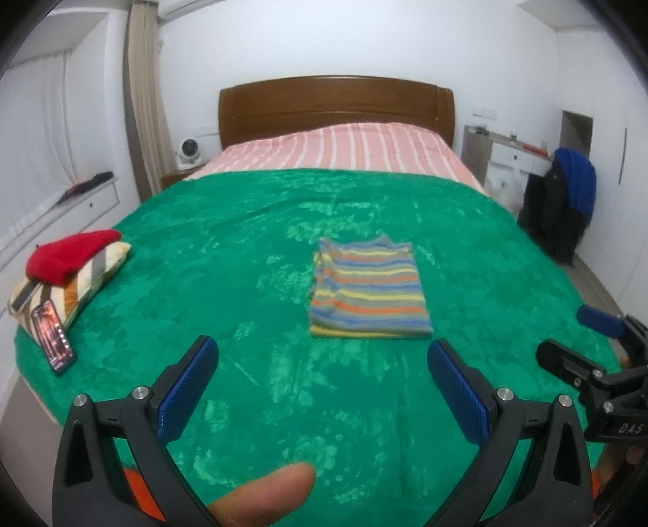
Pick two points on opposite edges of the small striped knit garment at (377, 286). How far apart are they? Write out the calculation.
Actual size ≈ 19.7 cm
Edges: (313, 287), (421, 286)
Size in the image = √((421 - 313)² + (287 - 286)²) = 108 px
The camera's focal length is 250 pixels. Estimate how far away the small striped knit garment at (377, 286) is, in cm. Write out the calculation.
Distance = focal length · actual size / size in the image = 250 · 19.7 / 108 = 45.6 cm
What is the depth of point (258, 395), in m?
0.279
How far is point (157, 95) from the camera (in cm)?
152.3
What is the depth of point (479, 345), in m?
0.327
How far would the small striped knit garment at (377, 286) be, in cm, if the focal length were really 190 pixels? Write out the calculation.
Distance = focal length · actual size / size in the image = 190 · 19.7 / 108 = 34.7 cm
